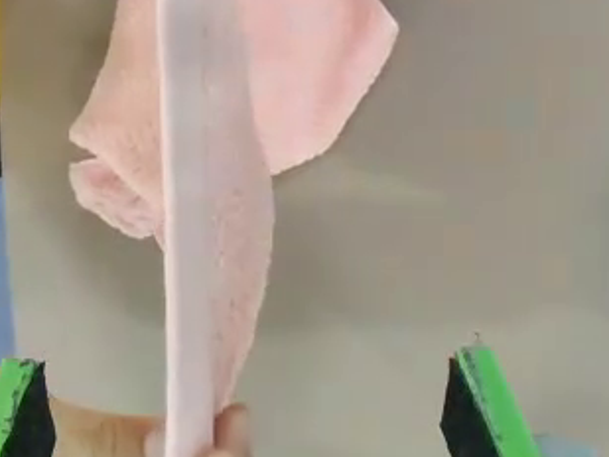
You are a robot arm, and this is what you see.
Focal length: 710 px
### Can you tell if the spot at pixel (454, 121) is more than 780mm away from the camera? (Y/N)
N

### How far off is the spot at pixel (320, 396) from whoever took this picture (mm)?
586mm or so.

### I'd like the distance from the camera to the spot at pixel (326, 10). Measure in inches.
About 20.5in.

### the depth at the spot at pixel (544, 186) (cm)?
Maybe 52.3cm.

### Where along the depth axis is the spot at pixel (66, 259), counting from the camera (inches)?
Depth: 24.7in.

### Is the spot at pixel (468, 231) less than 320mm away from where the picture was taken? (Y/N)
N

